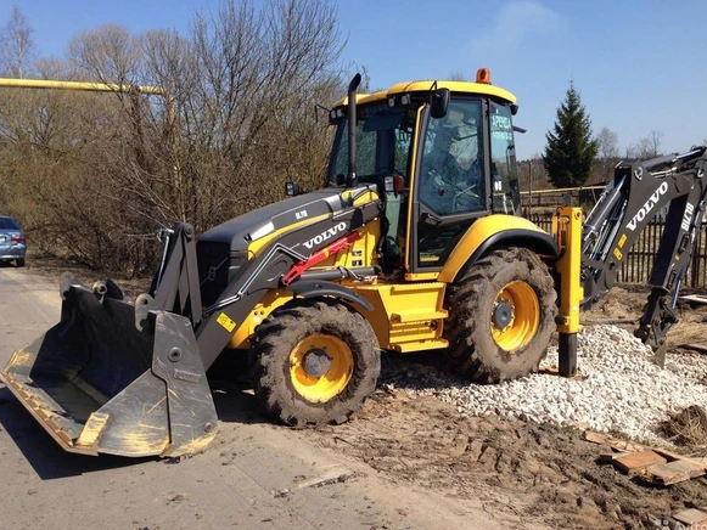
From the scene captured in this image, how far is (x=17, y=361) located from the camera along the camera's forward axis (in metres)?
6.07

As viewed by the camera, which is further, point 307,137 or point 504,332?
point 307,137

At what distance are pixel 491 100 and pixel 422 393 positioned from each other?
9.83 feet

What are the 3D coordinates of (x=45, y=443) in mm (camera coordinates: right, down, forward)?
(-2319, 1343, 5143)

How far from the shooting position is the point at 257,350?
523 cm

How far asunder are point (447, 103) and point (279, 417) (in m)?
2.98

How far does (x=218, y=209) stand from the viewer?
1420cm

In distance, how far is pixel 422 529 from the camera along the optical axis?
12.3ft

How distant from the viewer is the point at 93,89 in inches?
593

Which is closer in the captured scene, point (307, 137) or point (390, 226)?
point (390, 226)

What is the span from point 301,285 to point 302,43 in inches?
384

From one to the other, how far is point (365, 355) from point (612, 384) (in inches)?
104

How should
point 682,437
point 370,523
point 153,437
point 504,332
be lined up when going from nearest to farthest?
1. point 370,523
2. point 153,437
3. point 682,437
4. point 504,332

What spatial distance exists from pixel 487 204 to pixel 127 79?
10.1m

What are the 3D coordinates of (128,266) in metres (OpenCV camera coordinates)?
(-5.89, 0.05, 17.88)

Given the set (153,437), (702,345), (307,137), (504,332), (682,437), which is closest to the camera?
(153,437)

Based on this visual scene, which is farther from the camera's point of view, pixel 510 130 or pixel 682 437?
pixel 510 130

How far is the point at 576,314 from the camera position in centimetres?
723

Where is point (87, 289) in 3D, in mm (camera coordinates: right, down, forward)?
(-2424, 227, 6210)

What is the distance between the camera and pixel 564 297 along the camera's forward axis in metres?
7.22

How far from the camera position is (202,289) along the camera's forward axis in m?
5.89

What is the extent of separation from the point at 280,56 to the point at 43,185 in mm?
12931

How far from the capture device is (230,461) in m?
4.77
